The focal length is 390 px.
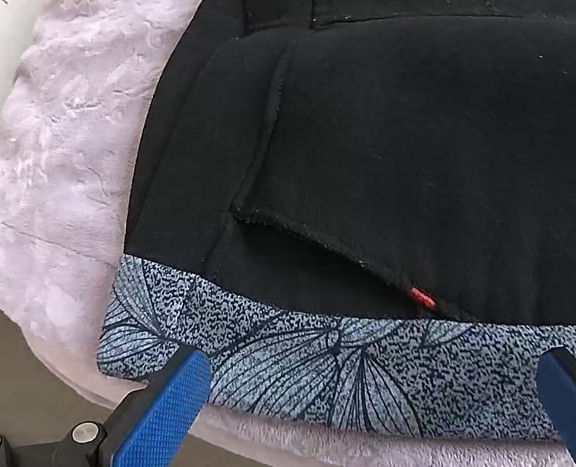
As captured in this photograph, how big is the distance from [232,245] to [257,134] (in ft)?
0.16

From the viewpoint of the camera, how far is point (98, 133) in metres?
0.22

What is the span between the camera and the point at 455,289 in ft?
0.42

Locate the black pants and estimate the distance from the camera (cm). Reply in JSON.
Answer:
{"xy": [496, 158], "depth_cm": 12.3}

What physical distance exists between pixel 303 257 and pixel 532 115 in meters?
0.10

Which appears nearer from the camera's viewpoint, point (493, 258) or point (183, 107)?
point (493, 258)

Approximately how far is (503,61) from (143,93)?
0.19m

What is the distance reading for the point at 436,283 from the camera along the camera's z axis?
0.13m

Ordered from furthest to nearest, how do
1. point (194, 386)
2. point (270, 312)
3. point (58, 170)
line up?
1. point (58, 170)
2. point (270, 312)
3. point (194, 386)

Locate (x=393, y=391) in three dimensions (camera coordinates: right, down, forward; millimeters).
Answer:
(35, 56, 126)

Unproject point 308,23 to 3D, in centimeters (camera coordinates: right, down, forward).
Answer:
(0.6, -10.9, 18.4)

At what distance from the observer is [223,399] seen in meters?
0.14

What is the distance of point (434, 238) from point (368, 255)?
25 millimetres

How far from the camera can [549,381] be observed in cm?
8.3

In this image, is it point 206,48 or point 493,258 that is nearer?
point 493,258

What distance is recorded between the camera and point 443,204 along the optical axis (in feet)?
0.43

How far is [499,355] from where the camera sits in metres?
0.11

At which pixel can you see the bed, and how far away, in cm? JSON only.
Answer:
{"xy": [74, 105], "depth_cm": 23.6}

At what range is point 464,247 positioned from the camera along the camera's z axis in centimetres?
12.7
